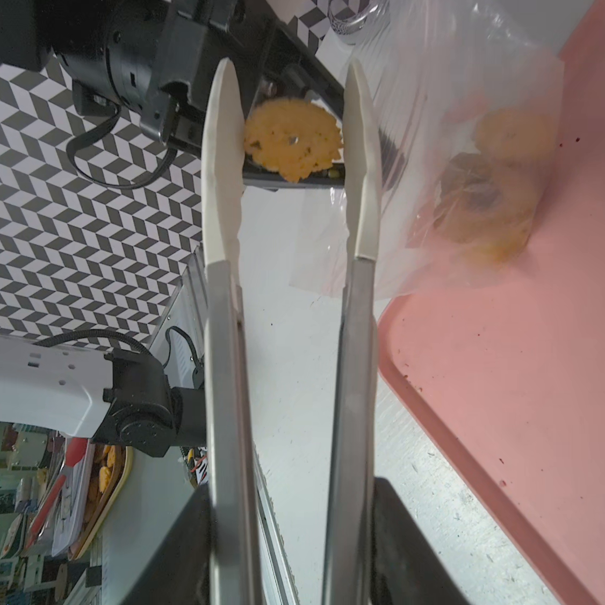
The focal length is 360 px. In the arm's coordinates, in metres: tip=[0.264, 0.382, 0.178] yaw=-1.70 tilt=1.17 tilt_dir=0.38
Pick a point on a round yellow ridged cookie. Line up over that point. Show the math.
Round yellow ridged cookie: at (288, 139)
Spot straight below the gripper: (284, 504)
Error right in the image: about -0.002 m
Error up in the image: about 0.134 m
Image right, in the arm's axes = (cos(yaw), sin(yaw)) = (cos(-1.70), sin(-1.70)) = (-0.129, -0.992)
Image up, in the arm's axes = (-sin(yaw), cos(yaw)) = (0.992, -0.129)
Move = error right * image right + error up * image up = -0.002 * (-0.129, -0.992) + 0.134 * (0.992, -0.129) = (0.133, -0.015) m
Goal = tip + move = (0.264, 0.382) + (0.133, -0.015) = (0.397, 0.367) m
Length of the move = sqrt(0.133^2 + (-0.015)^2) = 0.134 m
Lined up before the move (within 0.02 m)? 0.134 >= 0.02, so no
